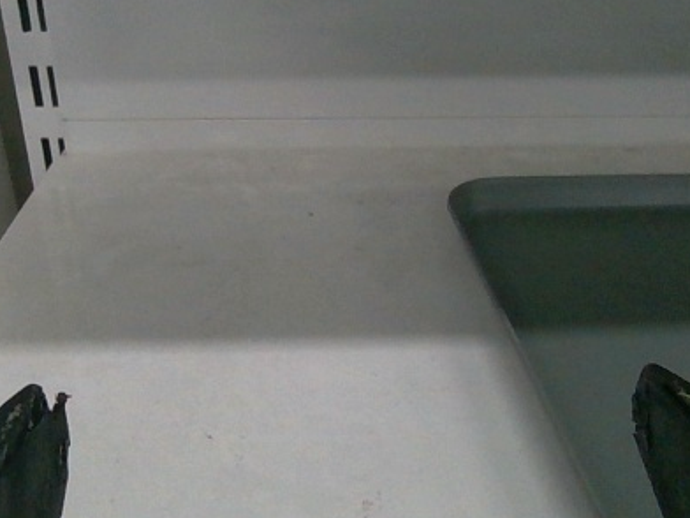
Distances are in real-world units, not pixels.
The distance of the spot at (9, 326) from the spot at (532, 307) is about 0.233 m.
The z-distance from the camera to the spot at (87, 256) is 0.357 m.
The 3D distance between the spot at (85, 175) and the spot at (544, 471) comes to 0.325 m.
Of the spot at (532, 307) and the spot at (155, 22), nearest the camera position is the spot at (532, 307).
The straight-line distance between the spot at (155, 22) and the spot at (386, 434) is 0.306 m.
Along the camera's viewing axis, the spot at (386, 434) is 0.258 m out.
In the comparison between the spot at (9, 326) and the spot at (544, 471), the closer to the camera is the spot at (544, 471).
